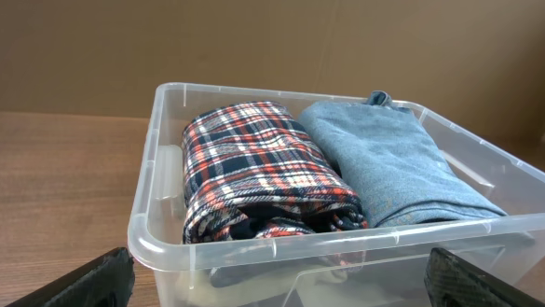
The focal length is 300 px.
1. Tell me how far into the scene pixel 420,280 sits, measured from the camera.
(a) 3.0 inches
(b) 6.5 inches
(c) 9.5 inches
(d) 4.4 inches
c
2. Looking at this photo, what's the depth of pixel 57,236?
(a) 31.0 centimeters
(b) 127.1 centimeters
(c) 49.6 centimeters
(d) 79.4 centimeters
a
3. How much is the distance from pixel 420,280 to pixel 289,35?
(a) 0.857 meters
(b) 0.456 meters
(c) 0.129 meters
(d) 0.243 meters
b
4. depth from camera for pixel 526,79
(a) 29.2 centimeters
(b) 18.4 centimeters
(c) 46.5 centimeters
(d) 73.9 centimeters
d
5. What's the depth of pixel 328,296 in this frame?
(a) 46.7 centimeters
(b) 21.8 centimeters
b
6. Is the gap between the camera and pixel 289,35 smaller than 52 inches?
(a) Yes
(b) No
a
